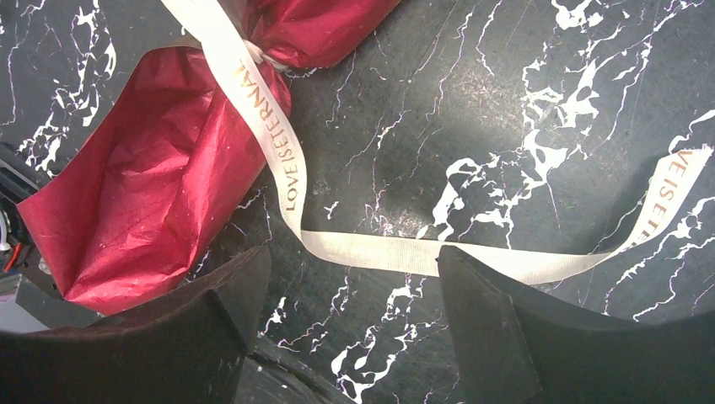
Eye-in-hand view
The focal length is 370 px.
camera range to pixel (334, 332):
295 mm.
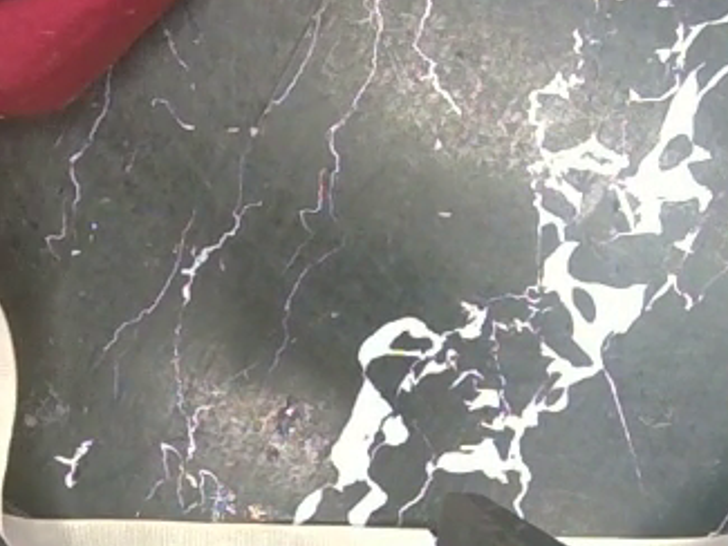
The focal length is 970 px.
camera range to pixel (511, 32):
257 mm.
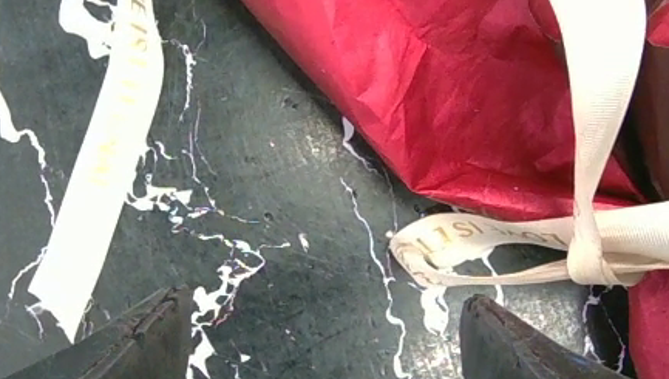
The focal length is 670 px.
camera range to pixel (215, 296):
288 mm.
